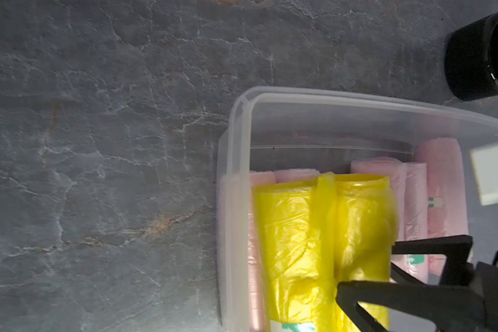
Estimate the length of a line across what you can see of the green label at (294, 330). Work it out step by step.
Real size ≈ 2.7 cm
Edges: (270, 329), (314, 331)
Size in the image = √((314 - 270)² + (331 - 329)²) = 44 px
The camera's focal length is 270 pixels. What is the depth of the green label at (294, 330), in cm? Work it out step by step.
Distance = focal length × real size / size in the image = 270 × 2.7 / 44 = 16.6 cm
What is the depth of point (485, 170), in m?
0.148
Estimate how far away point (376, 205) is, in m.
0.175
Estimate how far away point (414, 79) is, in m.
0.327
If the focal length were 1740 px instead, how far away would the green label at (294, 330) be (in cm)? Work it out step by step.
Distance = focal length × real size / size in the image = 1740 × 2.7 / 44 = 106.8 cm
